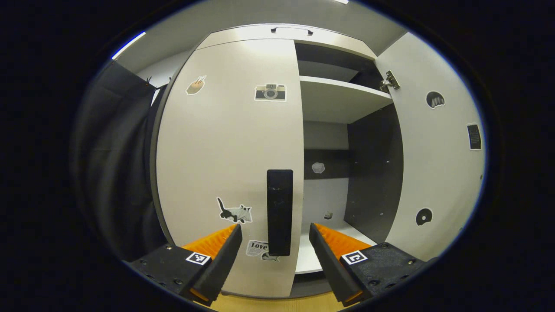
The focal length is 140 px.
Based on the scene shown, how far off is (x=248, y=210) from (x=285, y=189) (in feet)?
0.27

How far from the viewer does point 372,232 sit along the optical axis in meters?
0.31

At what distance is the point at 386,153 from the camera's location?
30.3 centimetres

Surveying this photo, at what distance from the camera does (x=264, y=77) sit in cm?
21.1

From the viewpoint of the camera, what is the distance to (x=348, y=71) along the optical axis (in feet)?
1.16

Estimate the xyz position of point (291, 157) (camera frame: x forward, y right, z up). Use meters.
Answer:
(0.208, 0.022, 0.002)

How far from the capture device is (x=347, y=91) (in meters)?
0.26

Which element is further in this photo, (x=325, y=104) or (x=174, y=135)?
(x=325, y=104)

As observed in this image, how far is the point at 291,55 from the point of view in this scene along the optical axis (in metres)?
0.22

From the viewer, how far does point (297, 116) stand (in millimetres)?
211

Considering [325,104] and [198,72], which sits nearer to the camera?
[198,72]

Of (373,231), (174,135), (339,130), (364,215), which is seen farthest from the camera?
(339,130)

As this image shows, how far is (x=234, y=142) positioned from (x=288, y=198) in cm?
12.3

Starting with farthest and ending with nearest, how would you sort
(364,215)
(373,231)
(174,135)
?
(364,215), (373,231), (174,135)

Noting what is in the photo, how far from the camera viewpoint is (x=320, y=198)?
51.1 cm

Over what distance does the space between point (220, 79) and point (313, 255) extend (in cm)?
52.9

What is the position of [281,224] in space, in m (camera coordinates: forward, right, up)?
(0.175, 0.006, -0.105)

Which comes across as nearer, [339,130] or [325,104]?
[325,104]

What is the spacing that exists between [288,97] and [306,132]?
310 mm

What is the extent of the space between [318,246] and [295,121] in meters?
0.20

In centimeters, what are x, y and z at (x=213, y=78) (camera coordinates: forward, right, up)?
(20.7, -12.2, 17.6)

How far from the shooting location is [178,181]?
0.666 ft

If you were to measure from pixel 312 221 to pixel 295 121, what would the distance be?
1.583 ft
